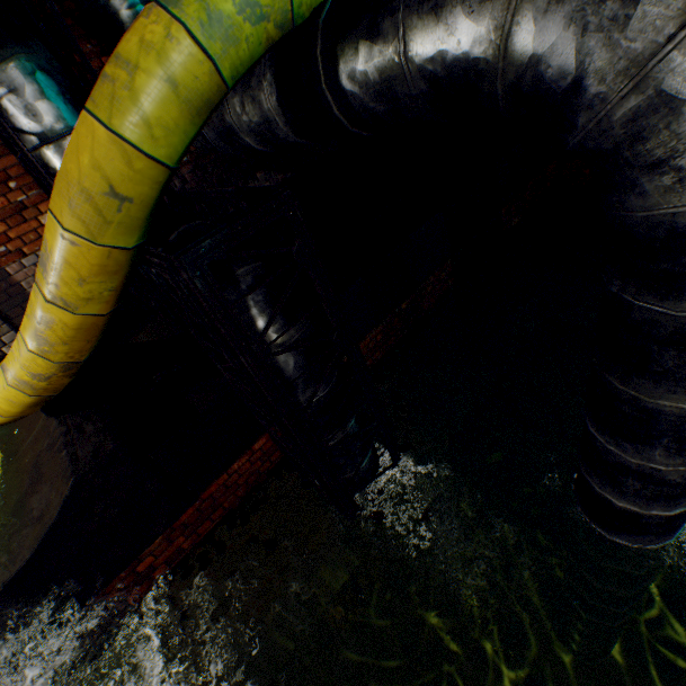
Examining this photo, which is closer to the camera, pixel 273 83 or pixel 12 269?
pixel 273 83

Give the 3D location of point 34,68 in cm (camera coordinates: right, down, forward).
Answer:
(-226, -201, 264)

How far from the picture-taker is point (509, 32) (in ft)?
3.77

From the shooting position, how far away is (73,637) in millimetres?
2971

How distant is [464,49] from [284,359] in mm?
1801

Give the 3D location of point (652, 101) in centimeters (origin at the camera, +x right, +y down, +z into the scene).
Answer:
(88, -69, 103)

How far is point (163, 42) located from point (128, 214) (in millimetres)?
726

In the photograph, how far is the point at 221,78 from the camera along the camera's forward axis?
1.62 meters

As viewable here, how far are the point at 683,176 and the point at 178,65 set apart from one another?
73.5 inches

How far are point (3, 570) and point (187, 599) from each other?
1.71m

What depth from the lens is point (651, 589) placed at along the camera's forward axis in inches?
207

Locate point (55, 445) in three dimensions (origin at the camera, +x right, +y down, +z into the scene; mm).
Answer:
(-2432, 869, 3044)

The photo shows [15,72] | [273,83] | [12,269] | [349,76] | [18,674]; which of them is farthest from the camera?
[12,269]

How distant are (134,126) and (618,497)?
324 centimetres

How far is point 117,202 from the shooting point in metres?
1.66

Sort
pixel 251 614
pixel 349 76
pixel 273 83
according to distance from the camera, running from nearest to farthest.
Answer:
pixel 349 76 → pixel 273 83 → pixel 251 614

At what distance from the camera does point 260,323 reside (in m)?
2.31

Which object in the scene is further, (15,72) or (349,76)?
(15,72)

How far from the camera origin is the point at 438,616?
545cm

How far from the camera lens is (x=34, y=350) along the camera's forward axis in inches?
86.3

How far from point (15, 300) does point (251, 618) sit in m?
4.56

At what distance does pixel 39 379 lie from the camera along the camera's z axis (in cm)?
236
